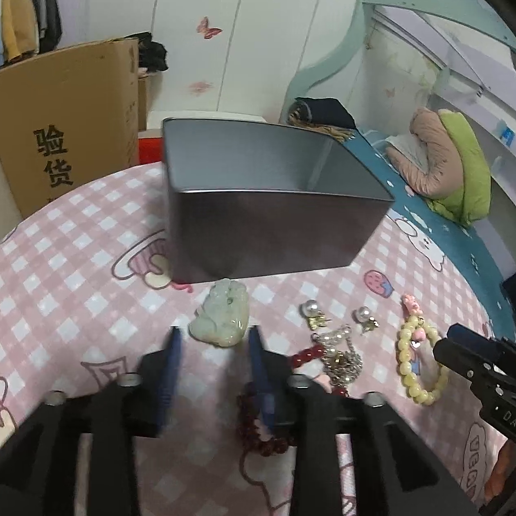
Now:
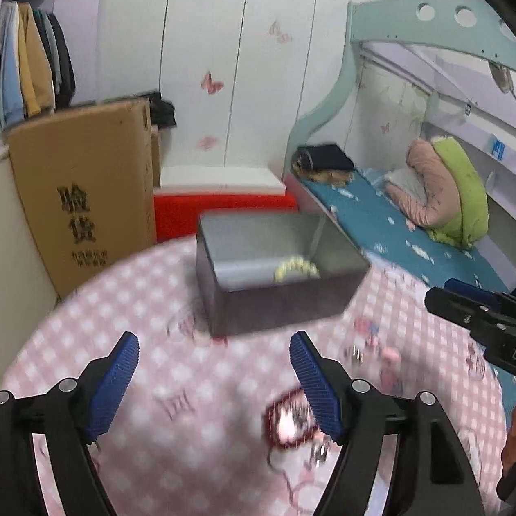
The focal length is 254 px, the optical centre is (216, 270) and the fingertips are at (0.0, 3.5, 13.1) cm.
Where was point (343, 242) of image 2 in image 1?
[356, 166]
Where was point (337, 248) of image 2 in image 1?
[347, 174]
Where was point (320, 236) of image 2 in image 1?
[324, 166]
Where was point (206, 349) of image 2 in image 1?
[161, 295]
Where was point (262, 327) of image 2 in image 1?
[243, 273]
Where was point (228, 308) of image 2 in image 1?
[190, 234]
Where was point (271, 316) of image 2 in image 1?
[254, 257]
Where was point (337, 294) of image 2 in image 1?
[344, 236]
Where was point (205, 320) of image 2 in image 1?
[164, 258]
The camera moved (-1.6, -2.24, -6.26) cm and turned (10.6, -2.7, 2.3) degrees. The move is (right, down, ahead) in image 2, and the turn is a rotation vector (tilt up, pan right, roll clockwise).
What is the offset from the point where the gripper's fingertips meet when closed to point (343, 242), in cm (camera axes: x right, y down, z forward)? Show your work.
In image 1: (356, 166)
Lens distortion: too large to triangulate
Estimated depth ≈ 23.2 cm
Right of the camera ≈ 12.8 cm
Down from the camera ≈ -2.8 cm
Offset = (right, down, depth) - fingertips = (12.8, -2.8, 23.2) - (0.0, 3.5, 13.1) = (12.8, -6.3, 10.1) cm
Would the fingertips close on that exact spot? no
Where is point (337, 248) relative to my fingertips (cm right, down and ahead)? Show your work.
In image 1: (347, 174)
Lens distortion: too large to triangulate
Estimated depth ≈ 24.2 cm
Right of the camera ≈ 12.6 cm
Down from the camera ≈ -2.3 cm
Offset = (right, down, depth) - fingertips = (12.6, -2.3, 24.2) - (0.0, 3.5, 13.1) = (12.6, -5.8, 11.1) cm
Would the fingertips close on that exact spot? no
